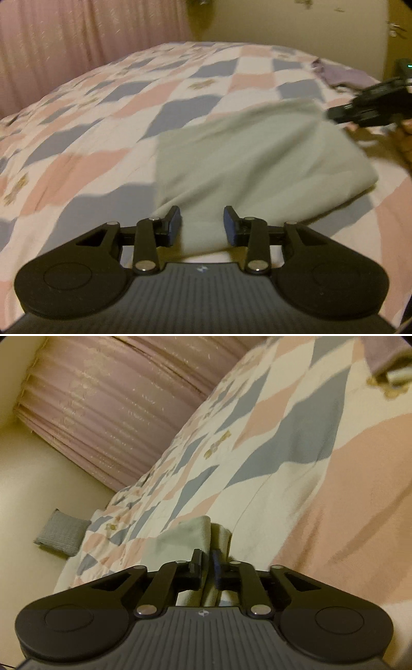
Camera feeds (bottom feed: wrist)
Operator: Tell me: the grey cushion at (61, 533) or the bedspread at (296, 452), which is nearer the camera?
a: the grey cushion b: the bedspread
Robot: b: the bedspread
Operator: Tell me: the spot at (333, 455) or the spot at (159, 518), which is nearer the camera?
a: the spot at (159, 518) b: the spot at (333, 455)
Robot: b: the spot at (333, 455)
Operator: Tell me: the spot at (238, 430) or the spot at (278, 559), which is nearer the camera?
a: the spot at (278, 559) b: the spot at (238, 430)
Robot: a: the spot at (278, 559)
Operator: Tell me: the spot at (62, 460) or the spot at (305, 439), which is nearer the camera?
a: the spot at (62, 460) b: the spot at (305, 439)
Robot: b: the spot at (305, 439)
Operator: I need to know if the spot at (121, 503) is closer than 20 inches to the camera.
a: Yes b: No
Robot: b: No
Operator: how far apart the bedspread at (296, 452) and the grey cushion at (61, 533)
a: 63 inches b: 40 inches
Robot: a: 63 inches
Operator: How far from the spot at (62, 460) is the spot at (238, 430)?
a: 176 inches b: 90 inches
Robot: b: 90 inches
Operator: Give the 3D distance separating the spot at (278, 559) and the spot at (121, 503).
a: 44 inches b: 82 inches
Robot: a: 44 inches
